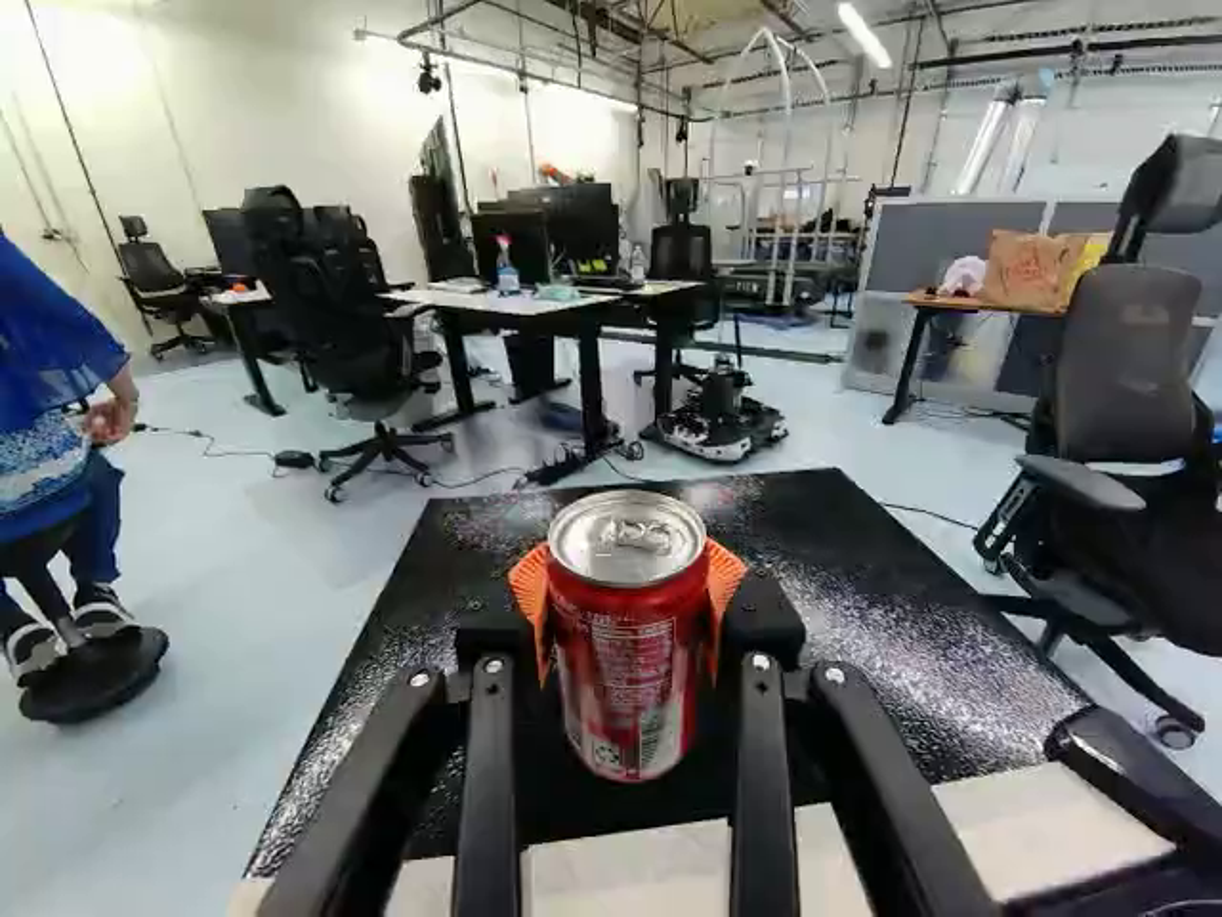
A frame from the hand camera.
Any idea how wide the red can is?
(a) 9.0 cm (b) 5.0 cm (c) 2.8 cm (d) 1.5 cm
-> (b) 5.0 cm
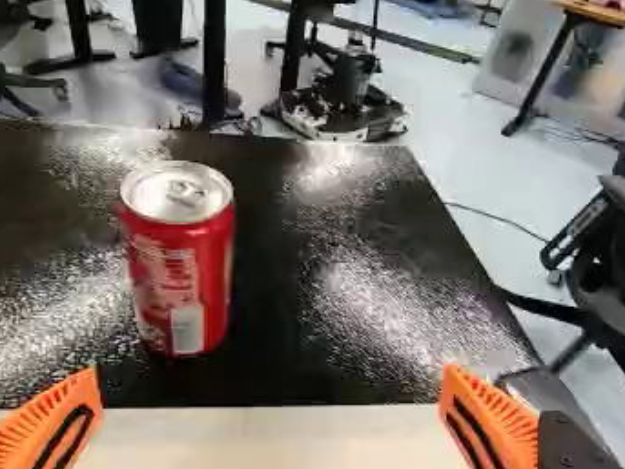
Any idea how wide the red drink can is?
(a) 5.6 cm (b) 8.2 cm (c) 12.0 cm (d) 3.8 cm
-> (a) 5.6 cm
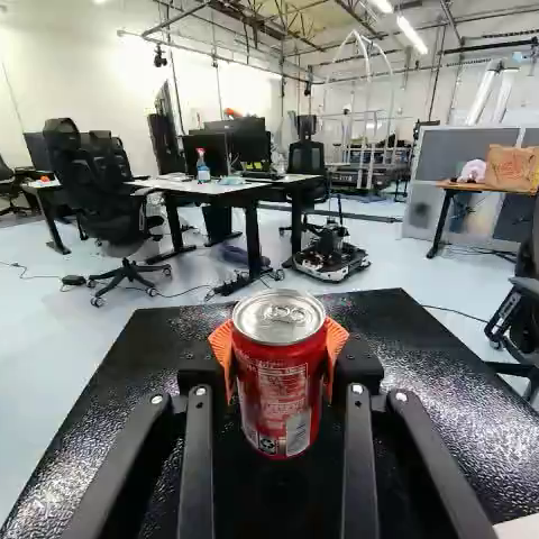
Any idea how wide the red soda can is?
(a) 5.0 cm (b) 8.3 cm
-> (a) 5.0 cm
